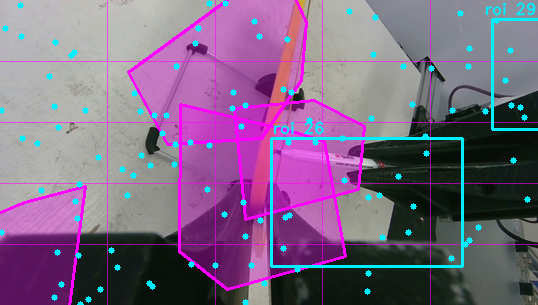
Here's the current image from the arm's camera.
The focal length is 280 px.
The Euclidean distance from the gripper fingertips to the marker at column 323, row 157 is 57 millimeters.
